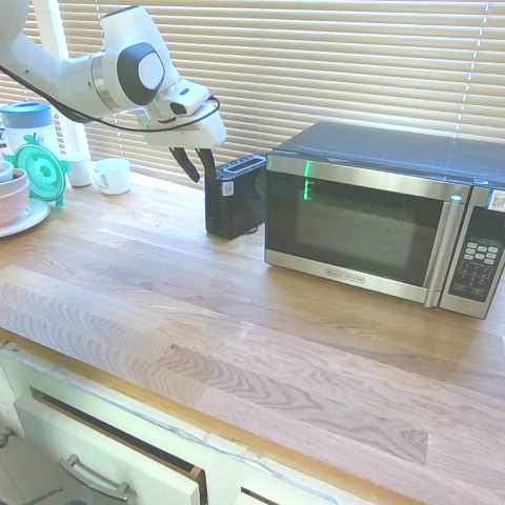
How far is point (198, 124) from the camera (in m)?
0.75
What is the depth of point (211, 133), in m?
0.74
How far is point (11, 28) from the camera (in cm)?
45.5
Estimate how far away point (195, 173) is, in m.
0.89
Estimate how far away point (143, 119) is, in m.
0.81
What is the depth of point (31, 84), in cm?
60.4
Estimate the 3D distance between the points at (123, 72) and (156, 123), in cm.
20.7
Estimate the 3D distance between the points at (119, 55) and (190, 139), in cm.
21.2
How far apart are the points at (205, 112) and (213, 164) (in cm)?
13.5
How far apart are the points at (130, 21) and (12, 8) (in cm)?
22.8
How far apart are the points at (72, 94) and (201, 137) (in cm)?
22.5
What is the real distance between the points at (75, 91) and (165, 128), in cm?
19.5
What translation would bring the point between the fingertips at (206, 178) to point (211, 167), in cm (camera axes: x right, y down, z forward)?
1.7, -1.3, -4.5
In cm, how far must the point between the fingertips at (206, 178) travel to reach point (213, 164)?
5.3
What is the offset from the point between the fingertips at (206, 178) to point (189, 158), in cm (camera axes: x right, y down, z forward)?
-3.3, -3.9, -1.8
